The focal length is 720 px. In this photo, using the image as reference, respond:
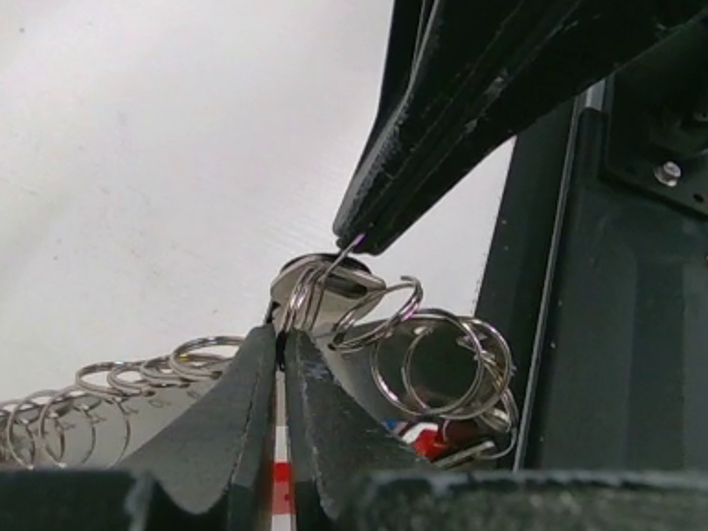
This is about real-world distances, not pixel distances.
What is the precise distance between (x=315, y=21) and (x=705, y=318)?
26.5cm

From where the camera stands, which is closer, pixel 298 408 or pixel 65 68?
pixel 298 408

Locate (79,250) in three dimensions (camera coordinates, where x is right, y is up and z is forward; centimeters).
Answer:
(-11.4, 0.6, 29.0)

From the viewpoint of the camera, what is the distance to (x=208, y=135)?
34.8 cm

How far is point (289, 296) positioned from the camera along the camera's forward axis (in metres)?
0.17

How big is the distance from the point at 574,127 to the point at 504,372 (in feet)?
1.00

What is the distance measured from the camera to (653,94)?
1.458ft

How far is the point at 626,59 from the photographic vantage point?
0.12 metres

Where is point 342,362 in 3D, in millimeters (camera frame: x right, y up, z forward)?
(-3, -23, 173)

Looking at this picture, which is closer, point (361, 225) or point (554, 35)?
point (554, 35)

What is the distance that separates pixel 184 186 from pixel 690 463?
9.85 inches

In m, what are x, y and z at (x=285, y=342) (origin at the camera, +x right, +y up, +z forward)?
(-0.015, -0.016, 0.153)

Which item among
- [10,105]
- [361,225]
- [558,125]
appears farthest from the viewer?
[558,125]

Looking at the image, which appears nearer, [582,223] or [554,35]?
[554,35]

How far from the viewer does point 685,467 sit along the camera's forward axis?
1.036 feet

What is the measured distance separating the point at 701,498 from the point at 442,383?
14.4 cm

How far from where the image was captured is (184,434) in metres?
0.09

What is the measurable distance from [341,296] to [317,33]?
287 millimetres

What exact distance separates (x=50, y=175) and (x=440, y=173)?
22.3cm

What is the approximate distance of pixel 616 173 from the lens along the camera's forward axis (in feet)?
1.34

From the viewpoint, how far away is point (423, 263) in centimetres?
34.4

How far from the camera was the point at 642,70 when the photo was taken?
0.44 m

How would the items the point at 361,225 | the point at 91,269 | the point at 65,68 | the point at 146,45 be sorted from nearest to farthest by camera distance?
the point at 361,225 < the point at 91,269 < the point at 65,68 < the point at 146,45
